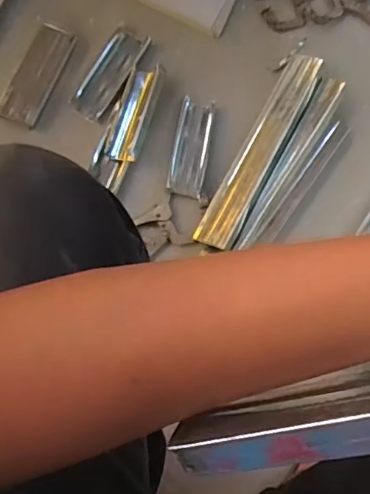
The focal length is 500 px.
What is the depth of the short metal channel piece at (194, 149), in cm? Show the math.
Edges: (200, 105), (184, 196)
True size ≈ 12.8 cm
Size in pixels = sqrt((200 - 184)^2 + (196 - 105)^2) = 92 px
Depth = focal length * true size / size in pixels = 500 * 12.8 / 92 = 69.6 cm
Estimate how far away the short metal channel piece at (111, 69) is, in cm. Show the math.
Edges: (134, 33), (81, 114)
True size ≈ 13.3 cm
Size in pixels = sqrt((134 - 81)^2 + (114 - 33)^2) = 97 px
Depth = focal length * true size / size in pixels = 500 * 13.3 / 97 = 68.6 cm
